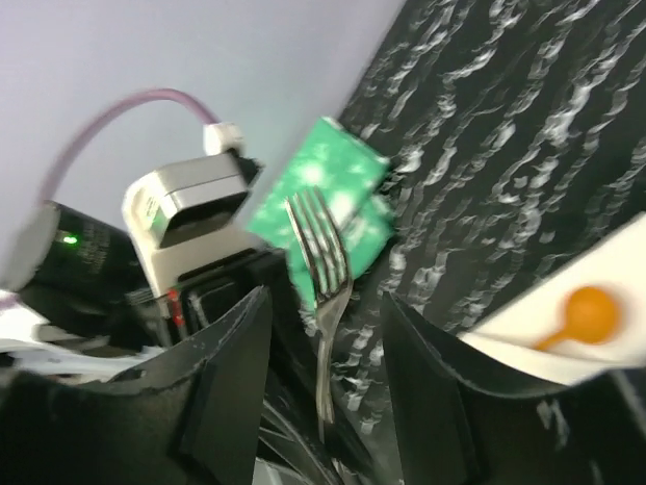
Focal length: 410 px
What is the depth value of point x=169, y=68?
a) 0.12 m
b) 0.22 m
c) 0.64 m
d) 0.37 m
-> c) 0.64 m
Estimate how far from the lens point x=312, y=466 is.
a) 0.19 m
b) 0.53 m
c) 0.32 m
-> a) 0.19 m
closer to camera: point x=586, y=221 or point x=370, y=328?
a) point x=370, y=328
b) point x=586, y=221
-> b) point x=586, y=221
